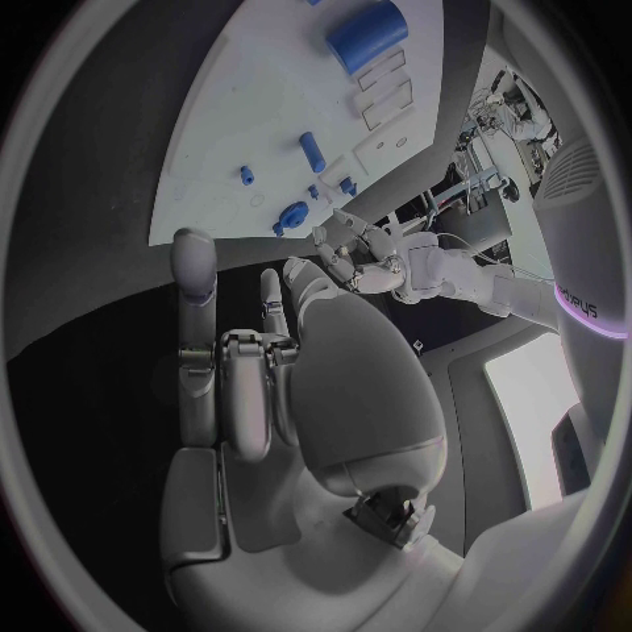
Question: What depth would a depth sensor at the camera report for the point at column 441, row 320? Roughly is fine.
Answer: 228cm.

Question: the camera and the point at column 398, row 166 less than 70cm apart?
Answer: Yes.

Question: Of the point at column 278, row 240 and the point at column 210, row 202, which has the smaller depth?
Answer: The point at column 210, row 202.

